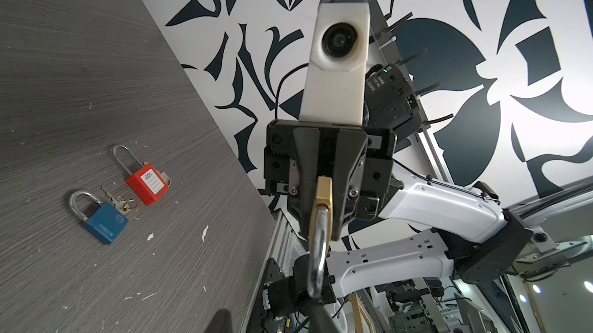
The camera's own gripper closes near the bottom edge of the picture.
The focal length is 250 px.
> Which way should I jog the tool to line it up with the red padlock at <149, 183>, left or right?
left
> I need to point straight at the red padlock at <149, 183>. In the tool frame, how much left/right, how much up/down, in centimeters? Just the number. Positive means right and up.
-16.6, -7.5
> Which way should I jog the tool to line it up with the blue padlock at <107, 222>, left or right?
left
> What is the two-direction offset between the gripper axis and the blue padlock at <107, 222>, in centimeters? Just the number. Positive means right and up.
-18.2, -8.0
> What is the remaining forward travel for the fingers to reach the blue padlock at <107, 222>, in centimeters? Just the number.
17.7
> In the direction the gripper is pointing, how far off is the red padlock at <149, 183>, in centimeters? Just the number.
25.7
